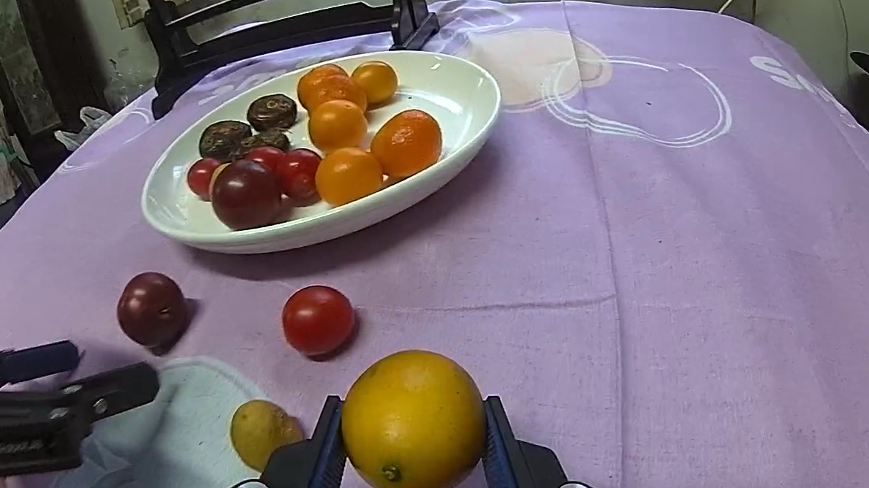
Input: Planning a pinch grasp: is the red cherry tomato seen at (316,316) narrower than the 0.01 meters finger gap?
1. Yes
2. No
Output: 2
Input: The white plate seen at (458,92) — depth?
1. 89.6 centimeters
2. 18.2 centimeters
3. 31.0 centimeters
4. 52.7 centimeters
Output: 3
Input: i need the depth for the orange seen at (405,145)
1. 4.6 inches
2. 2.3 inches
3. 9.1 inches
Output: 3
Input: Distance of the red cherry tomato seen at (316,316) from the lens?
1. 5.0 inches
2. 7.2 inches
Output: 2
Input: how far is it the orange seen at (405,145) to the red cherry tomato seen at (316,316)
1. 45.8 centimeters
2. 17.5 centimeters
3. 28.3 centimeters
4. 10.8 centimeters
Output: 4
